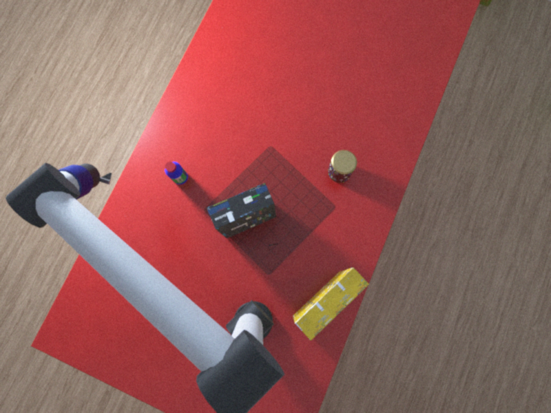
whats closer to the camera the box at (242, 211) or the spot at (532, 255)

the box at (242, 211)

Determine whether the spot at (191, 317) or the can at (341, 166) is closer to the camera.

the spot at (191, 317)

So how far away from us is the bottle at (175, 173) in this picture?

1.23 m

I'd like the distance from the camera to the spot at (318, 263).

1.26 m

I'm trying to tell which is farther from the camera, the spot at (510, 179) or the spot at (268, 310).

the spot at (510, 179)

